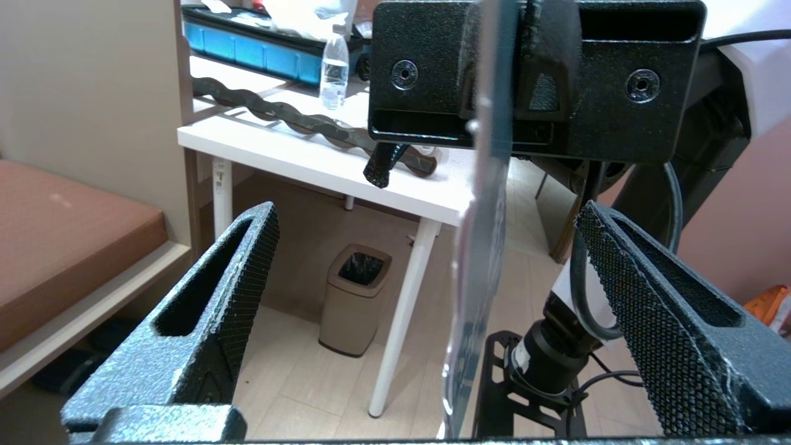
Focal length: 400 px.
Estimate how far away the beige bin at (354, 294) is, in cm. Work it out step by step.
True size: about 35.5 cm
Edge pixels: (345, 354), (363, 245)
Size in the image = sqrt((363 - 345)^2 + (354 - 245)^2) = 110 px
Distance = focal length * true size / size in the image = 400 * 35.5 / 110 = 129.1 cm
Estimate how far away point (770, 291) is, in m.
1.738
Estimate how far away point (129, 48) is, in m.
0.727
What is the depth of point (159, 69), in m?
0.733
